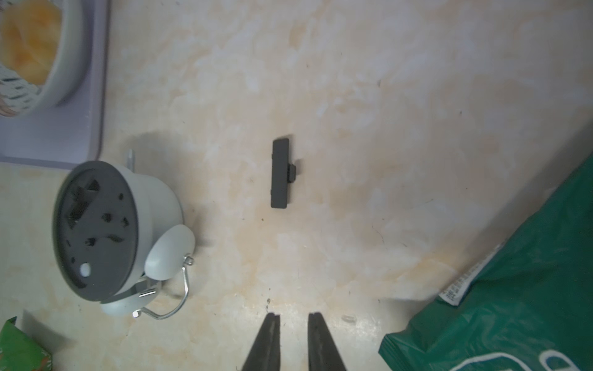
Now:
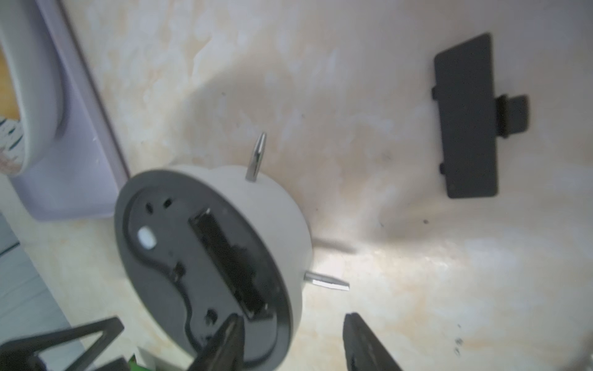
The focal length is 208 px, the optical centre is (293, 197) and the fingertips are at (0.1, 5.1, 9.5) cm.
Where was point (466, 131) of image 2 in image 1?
[278, 176]
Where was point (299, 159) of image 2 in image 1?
[212, 169]
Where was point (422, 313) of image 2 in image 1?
[253, 279]
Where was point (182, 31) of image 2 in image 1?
[173, 83]
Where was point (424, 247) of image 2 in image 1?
[260, 235]
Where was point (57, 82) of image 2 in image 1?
[79, 73]
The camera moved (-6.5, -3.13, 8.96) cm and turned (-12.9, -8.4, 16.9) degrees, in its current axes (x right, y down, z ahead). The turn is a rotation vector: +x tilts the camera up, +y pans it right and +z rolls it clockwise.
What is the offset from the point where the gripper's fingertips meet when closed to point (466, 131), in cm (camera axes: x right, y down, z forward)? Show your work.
Same point in image 1: (278, 176)
Lens distortion: small
With the camera's turn undone = (278, 176) rotated by (12.9, 8.4, -16.9) degrees = (295, 129)
Parallax in x = 295 - 466 = -171 px
Pixels from centre = 295 - 293 = 2 px
Depth = (focal length · move right - pixels from centre · move ahead) / parallax = (208 · (-6.5) - 2 · 8.96) / (-171) = (-1352 - 17.92) / (-171) = -1369.92 / (-171) = 8.0 cm
Right of the camera = (x - centre x) · depth / focal length = (466 - 293) · 8.0 / 208 = 6.7 cm
Down from the camera = (y - centre y) · depth / focal length = (131 - 197) · 8.0 / 208 = -2.5 cm
Offset = (right, down, depth) - fingertips = (6.7, -2.5, 8.0) - (0.1, 5.1, 9.5) = (6.6, -7.6, -1.5) cm
Would closing now pinch that exact spot? no
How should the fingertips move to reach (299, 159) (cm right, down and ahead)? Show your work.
Same point in image 1: (212, 169)
Lens distortion: small
With the camera's turn undone = (212, 169) rotated by (12.9, 8.4, -16.9) degrees = (231, 143)
Parallax in x = 231 - 299 = -68 px
Pixels from centre = 231 - 293 = -62 px
Depth = (focal length · move right - pixels from centre · move ahead) / parallax = (208 · (-6.5) - (-62) · 8.96) / (-68) = (-1352 - (-555.52)) / (-68) = -796.48 / (-68) = 11.7 cm
Right of the camera = (x - centre x) · depth / focal length = (299 - 293) · 11.7 / 208 = 0.3 cm
Down from the camera = (y - centre y) · depth / focal length = (159 - 197) · 11.7 / 208 = -2.1 cm
Offset = (right, down, depth) - fingertips = (0.3, -2.1, 11.7) - (0.1, 5.1, 9.5) = (0.2, -7.2, 2.2) cm
Would closing now pinch that exact spot? no
